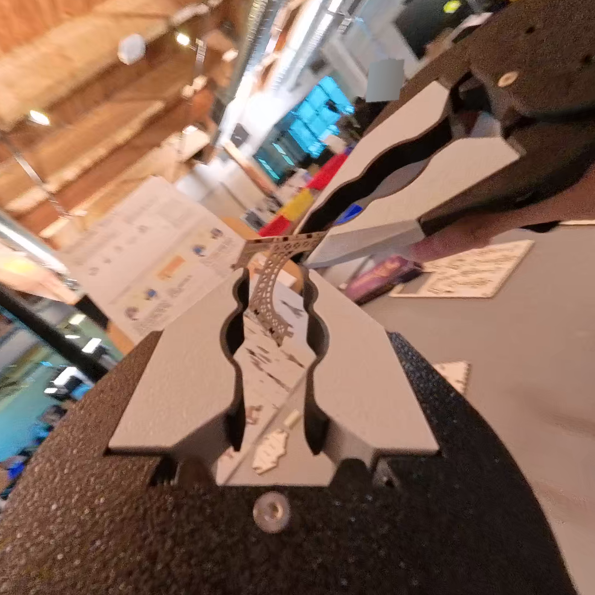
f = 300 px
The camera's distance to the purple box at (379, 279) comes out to 52.9 centimeters.
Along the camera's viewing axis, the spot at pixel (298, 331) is 50.9 centimeters out.
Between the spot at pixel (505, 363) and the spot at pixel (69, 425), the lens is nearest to the spot at pixel (69, 425).
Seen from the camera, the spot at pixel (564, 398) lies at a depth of 22.2 centimeters.
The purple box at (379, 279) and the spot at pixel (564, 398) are 32.6 centimeters apart.
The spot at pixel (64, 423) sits 6.3 centimeters from the camera.
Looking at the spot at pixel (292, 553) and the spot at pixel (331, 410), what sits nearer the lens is the spot at pixel (292, 553).
